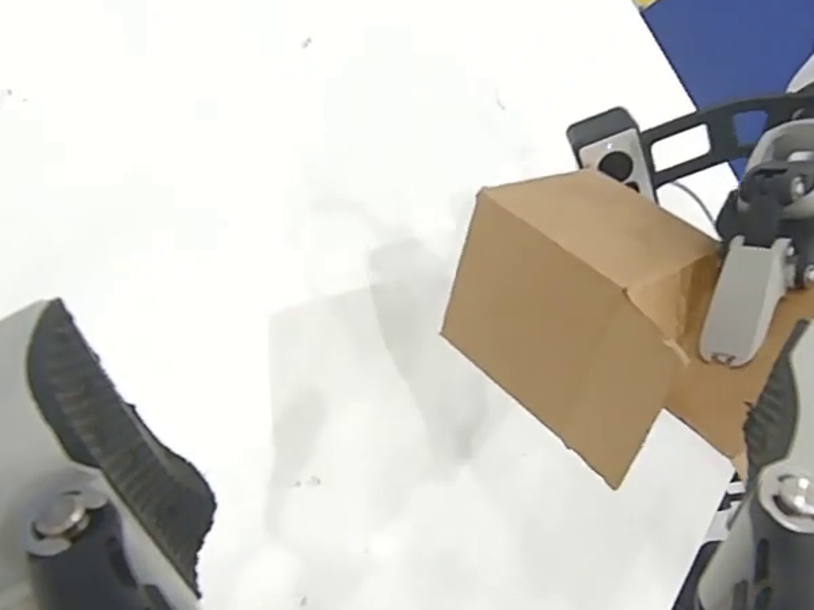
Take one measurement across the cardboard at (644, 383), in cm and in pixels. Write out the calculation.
Actual span ≈ 10.9 cm
Edge pixels: (600, 474), (714, 240)
Span in the image = sqrt((714 - 600)^2 + (474 - 240)^2) = 260 px
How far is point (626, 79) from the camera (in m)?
0.63
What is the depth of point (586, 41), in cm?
60.5
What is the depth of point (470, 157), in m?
0.46
